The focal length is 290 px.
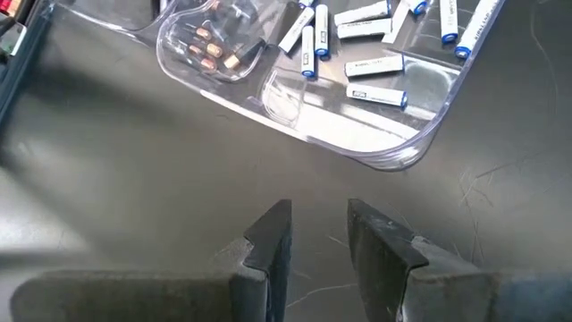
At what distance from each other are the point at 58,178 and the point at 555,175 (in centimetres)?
51.9

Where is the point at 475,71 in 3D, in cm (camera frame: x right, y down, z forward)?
(12.7, -6.3, 19.8)

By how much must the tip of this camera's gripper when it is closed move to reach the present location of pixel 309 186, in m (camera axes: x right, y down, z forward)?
(0.005, 0.000, 0.126)

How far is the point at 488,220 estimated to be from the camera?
181 mm

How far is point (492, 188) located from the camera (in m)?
0.183

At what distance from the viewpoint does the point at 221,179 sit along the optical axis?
0.900 feet

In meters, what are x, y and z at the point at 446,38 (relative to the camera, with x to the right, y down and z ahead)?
(0.109, -0.088, 0.203)

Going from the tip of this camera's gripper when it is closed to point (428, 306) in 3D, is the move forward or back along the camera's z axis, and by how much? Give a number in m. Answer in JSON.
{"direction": "back", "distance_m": 0.055}

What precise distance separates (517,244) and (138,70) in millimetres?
407

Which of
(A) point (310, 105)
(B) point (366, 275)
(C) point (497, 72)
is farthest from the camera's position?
(A) point (310, 105)

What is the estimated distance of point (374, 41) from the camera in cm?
23.1

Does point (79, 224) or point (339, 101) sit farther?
point (79, 224)

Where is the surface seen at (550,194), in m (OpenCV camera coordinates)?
(0.154, 0.018, 0.171)

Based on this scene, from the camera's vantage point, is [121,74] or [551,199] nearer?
[551,199]

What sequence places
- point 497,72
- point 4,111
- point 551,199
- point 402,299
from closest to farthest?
point 402,299 < point 551,199 < point 497,72 < point 4,111

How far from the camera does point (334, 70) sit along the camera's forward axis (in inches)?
9.50

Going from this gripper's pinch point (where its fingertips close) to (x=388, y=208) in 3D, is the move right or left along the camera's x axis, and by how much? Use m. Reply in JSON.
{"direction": "right", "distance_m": 0.059}

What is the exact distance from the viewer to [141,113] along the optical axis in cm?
34.0

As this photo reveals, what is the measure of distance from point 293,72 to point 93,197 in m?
0.287

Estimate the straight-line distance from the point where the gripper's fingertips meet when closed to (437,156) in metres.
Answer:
0.130

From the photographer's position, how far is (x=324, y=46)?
0.238 metres

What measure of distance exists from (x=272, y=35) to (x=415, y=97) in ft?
0.478

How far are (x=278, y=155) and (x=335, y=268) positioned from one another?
0.103 m

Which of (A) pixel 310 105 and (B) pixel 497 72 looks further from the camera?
(A) pixel 310 105

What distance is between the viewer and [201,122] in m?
0.298

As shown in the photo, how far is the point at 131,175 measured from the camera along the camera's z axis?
328 mm

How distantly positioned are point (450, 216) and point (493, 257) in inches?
1.29
